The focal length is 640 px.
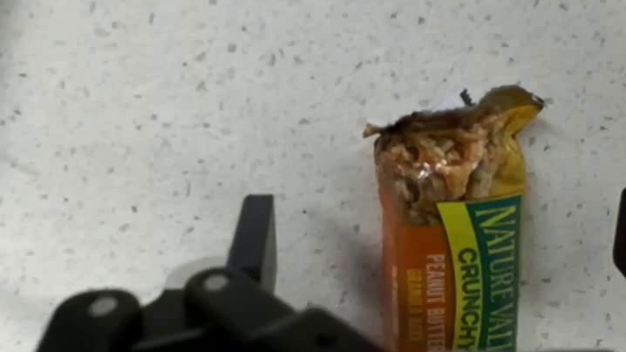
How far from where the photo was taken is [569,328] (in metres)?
0.223

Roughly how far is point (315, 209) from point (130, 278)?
0.217 ft

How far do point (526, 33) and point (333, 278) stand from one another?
10.0cm

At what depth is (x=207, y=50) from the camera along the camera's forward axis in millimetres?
187

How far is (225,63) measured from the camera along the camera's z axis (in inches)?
7.41

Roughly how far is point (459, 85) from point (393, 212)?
0.044m

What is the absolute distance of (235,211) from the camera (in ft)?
0.676

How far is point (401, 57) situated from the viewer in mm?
188

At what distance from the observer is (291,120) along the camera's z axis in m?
0.195

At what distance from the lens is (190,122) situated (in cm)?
19.5

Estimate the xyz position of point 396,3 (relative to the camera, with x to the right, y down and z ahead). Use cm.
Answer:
(2.4, -5.0, 18.2)

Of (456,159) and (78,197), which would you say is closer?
(456,159)

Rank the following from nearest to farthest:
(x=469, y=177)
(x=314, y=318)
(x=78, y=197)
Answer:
(x=314, y=318)
(x=469, y=177)
(x=78, y=197)

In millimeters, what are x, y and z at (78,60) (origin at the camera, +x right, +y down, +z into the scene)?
(-69, -34, 188)

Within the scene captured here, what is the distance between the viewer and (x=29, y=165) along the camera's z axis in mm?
200

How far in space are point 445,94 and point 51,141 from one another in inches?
4.80

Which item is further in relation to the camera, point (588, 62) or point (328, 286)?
point (328, 286)

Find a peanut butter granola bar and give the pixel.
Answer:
(433, 274)
